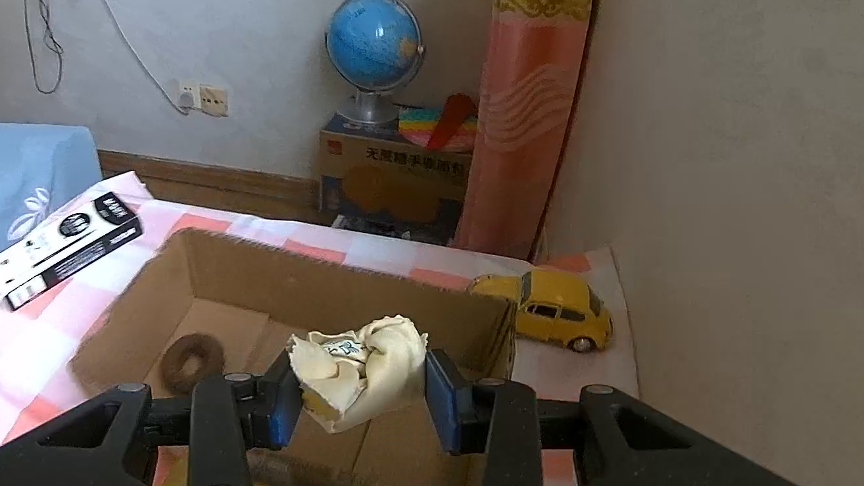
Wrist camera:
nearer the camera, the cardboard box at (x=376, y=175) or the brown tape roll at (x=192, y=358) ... The brown tape roll
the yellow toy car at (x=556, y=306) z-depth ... 0.33 metres
